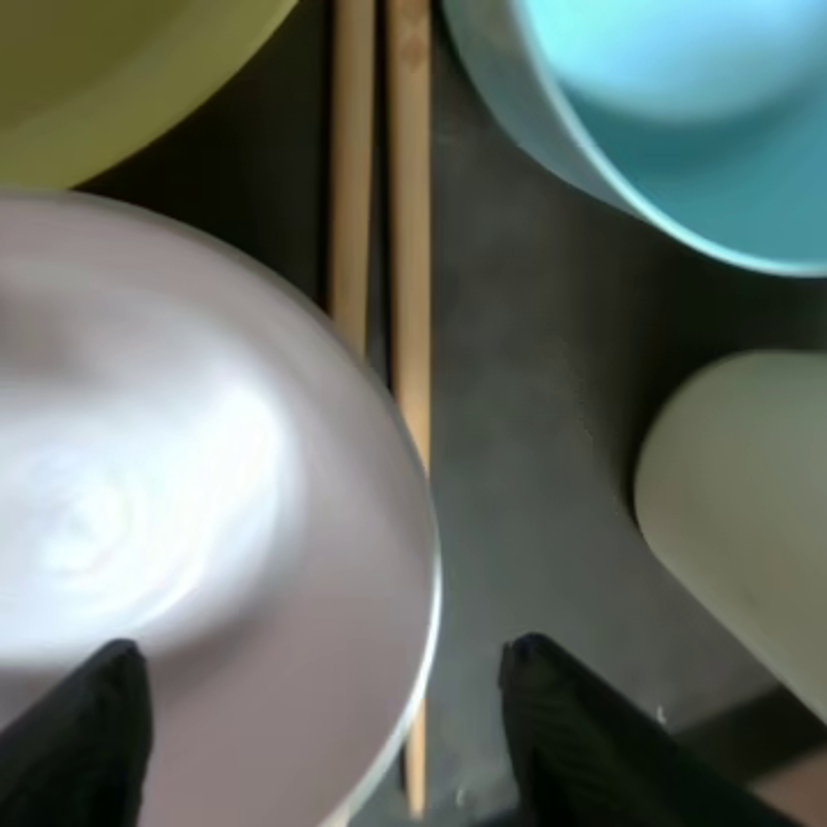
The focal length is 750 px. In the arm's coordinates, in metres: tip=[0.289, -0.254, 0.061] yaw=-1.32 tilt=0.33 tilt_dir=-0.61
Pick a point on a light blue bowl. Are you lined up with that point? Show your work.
Light blue bowl: pixel (821, 187)
Where the gripper would land: (242, 519)
Gap right in the picture ≈ 0.100 m
Gap up in the picture ≈ 0.064 m
Picture right, in the arm's axes = (cos(yaw), sin(yaw)) = (cos(-1.32), sin(-1.32)) = (0.248, -0.969)
Picture up, in the arm's axes = (-sin(yaw), cos(yaw)) = (0.969, 0.248)
Move = gap right · picture right + gap up · picture up = 0.100 · (0.248, -0.969) + 0.064 · (0.969, 0.248) = (0.087, -0.081) m
Goal = tip + move = (0.289, -0.254) + (0.087, -0.081) = (0.376, -0.335) m
Length of the move = √(0.087² + (-0.081)²) = 0.119 m
Lined up (within 0.02 m)? 0.119 ≥ 0.02, so no
